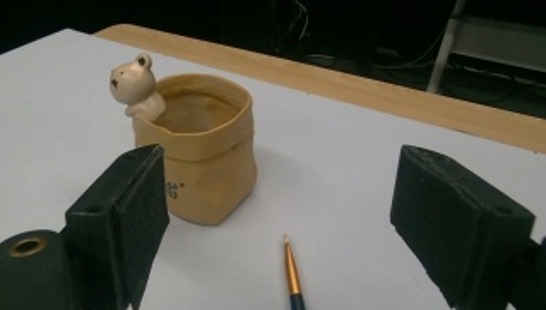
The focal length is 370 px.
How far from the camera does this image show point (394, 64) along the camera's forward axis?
1924 millimetres

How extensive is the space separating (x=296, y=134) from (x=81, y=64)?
302 millimetres

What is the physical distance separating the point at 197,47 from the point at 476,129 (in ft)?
1.222

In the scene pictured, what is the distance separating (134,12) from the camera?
3.756 ft

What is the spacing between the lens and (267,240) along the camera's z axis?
0.795 ft

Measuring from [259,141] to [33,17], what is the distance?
801 mm

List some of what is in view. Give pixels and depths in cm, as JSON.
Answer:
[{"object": "brush", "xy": [298, 298], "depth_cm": 20.2}, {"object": "pot", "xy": [201, 151], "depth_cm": 20.8}]

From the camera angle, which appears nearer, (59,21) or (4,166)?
(4,166)

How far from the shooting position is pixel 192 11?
1.437 metres

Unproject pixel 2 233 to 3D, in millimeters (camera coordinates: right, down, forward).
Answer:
(-188, 55, 244)

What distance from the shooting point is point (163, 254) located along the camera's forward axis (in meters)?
0.233

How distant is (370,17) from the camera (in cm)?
161.1

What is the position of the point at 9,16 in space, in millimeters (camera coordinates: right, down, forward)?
(-576, -303, 780)

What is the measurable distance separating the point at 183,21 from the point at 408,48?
1.049m

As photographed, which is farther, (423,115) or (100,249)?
(423,115)

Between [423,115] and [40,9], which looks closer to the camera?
[423,115]

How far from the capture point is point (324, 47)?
2009 millimetres

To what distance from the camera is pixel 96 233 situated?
2.55 inches
